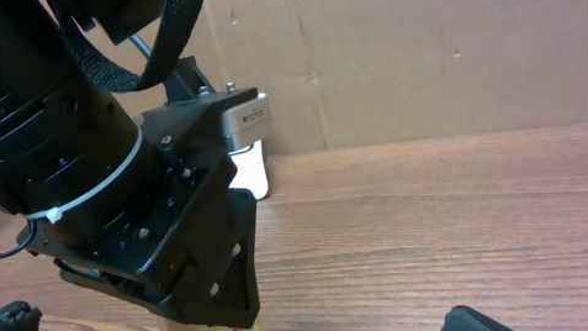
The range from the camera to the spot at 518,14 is 510 millimetres.
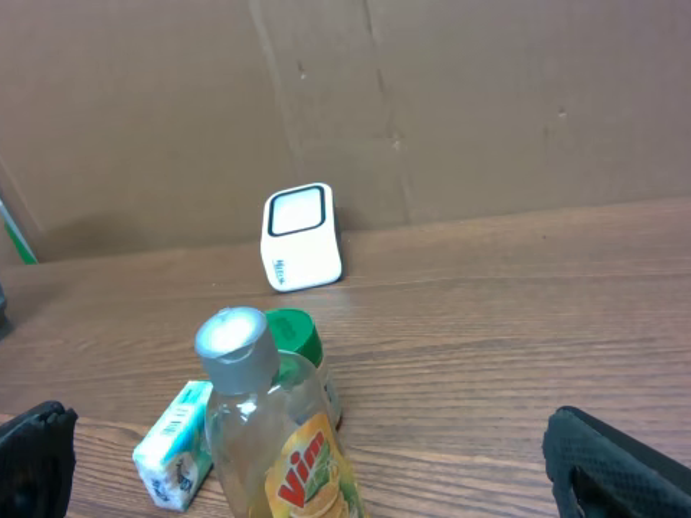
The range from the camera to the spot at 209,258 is 719 millimetres.
